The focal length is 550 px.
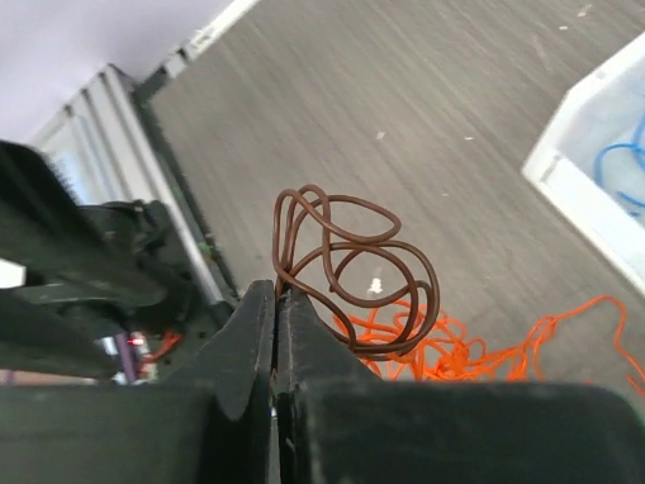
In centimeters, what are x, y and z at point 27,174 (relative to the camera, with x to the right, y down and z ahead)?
(-10.6, -2.4, 18.9)

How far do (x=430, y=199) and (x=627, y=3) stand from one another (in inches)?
7.42

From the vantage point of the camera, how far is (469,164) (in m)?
0.401

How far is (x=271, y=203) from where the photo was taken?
0.467 m

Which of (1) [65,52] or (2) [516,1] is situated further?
(1) [65,52]

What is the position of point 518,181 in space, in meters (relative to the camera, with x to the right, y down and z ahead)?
(0.134, -0.041, 0.383)

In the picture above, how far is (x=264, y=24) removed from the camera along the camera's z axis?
1.739ft

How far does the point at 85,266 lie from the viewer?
0.176 meters

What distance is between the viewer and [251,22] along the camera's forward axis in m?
0.539

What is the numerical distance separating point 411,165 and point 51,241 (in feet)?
0.989

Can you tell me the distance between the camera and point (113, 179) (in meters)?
0.559

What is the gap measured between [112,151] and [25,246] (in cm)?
44.5

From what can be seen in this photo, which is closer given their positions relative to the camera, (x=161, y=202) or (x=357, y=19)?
(x=357, y=19)

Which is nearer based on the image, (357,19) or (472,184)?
(472,184)

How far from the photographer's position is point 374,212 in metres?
0.422

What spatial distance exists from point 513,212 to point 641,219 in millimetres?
74

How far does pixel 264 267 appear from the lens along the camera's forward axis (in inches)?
17.81

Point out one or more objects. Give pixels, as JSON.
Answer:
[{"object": "dark brown cable", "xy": [351, 261]}]
